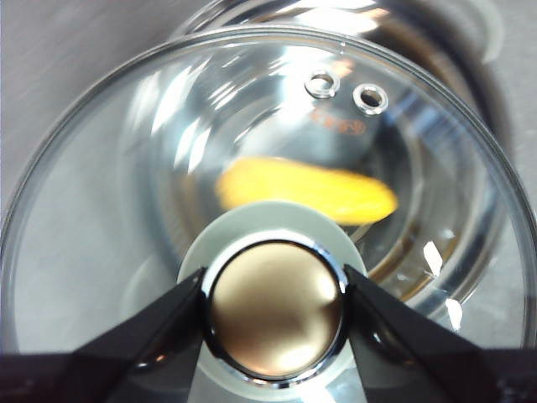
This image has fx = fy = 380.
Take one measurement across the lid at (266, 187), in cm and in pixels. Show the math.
Physical size ≈ 23.6 cm
Edge pixels: (19, 190), (519, 185)
Size in pixels = sqrt((519 - 19)^2 + (190 - 185)^2) = 500 px
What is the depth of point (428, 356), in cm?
7.3
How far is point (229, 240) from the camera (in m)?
0.124
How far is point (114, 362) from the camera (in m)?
0.069
